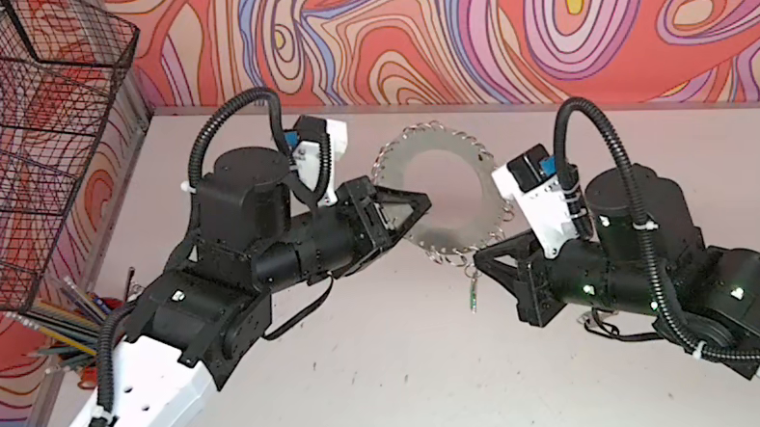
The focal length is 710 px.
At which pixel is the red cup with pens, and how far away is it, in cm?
(80, 325), 85.2 cm
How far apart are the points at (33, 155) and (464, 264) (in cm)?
63.5
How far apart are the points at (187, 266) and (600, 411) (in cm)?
57.2
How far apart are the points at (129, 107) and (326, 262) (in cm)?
79.6
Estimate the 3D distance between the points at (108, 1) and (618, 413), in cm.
96.7
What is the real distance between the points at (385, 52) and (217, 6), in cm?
27.7
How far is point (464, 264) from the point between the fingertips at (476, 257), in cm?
1.4
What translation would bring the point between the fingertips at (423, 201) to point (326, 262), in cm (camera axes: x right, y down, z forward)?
-8.0, 4.9, -9.0
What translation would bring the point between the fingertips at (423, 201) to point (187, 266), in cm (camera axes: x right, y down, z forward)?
-18.0, 4.6, -14.3
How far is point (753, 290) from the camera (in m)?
0.508
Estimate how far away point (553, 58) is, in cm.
121.4
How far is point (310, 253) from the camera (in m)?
0.594
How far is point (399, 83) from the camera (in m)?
1.251
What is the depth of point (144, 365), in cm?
47.9
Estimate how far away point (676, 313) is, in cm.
51.9
